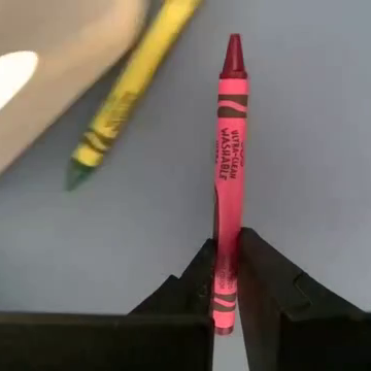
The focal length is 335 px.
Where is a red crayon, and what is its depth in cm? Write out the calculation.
Location: (228, 155)
Opposite edges: (221, 335), (235, 34)
Apparent span = sqrt((235 - 221)^2 + (335 - 34)^2) = 301 px
Actual span ≈ 8.5 cm
Depth = focal length * actual span / apparent span = 335 * 8.5 / 301 = 9.5 cm
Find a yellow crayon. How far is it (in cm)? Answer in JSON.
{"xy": [117, 103], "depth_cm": 11.2}
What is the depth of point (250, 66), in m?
0.111
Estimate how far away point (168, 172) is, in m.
0.121
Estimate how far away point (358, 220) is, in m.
0.122
